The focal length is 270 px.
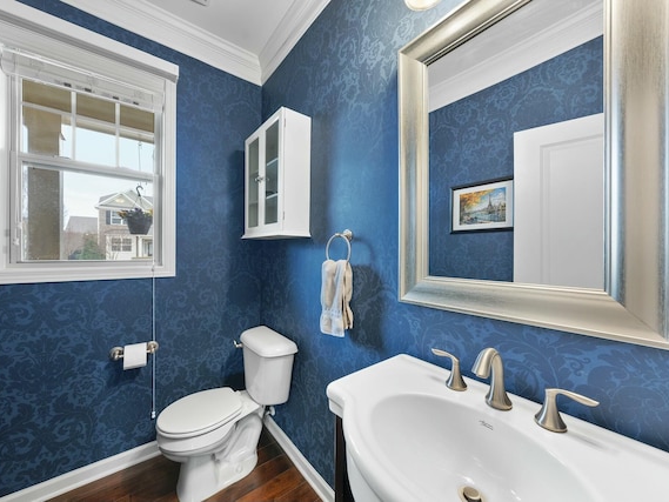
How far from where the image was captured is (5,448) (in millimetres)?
1176

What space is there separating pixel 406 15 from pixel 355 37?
0.27 meters

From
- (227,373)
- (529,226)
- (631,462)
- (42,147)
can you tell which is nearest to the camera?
(631,462)

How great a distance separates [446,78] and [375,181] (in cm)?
39

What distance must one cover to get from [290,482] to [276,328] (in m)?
0.79

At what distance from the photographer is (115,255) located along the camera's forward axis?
4.92ft

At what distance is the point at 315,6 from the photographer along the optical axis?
1370 millimetres

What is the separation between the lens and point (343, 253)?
1.23 metres

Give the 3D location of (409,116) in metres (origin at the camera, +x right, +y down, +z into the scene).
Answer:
(0.25, -0.46, 0.94)

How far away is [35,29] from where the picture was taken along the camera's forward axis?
1.20 m

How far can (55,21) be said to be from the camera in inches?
48.2

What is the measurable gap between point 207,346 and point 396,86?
1.74 metres

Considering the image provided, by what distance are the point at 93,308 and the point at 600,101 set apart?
2054mm

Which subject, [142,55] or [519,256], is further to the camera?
[142,55]

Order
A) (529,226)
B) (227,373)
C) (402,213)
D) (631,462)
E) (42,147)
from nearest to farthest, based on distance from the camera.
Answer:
(631,462) < (529,226) < (402,213) < (42,147) < (227,373)

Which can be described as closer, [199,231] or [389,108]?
[389,108]

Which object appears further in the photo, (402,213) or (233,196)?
(233,196)

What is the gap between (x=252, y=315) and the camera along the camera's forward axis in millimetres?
1898

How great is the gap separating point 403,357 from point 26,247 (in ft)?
5.93

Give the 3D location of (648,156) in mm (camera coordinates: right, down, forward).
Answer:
(592, -178, 545)

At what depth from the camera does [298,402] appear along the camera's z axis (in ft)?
5.02

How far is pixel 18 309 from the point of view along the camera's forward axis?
47.0 inches

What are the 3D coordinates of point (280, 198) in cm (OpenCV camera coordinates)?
(-27, -26, 135)
